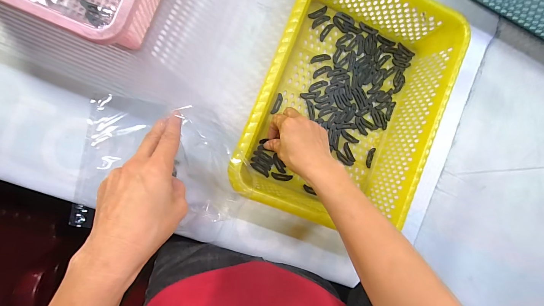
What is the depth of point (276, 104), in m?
0.424
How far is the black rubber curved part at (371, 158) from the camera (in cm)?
44.7
